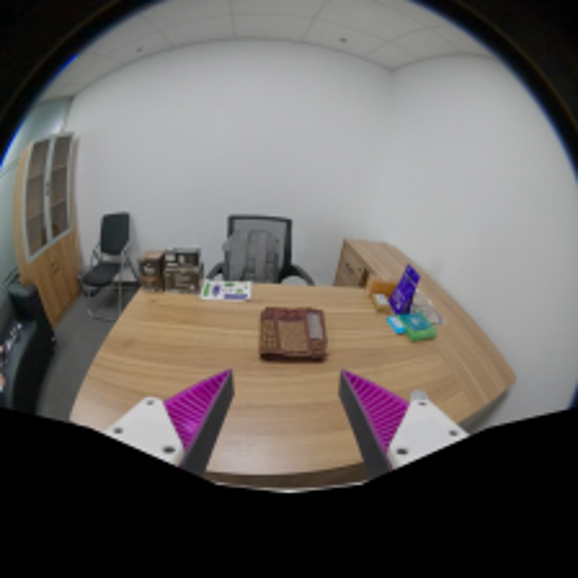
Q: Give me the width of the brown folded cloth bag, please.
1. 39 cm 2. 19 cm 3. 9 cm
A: 2. 19 cm
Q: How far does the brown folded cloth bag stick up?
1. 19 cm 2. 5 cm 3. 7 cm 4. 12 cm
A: 2. 5 cm
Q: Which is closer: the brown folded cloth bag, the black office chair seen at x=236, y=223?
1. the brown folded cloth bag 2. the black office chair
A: 1. the brown folded cloth bag
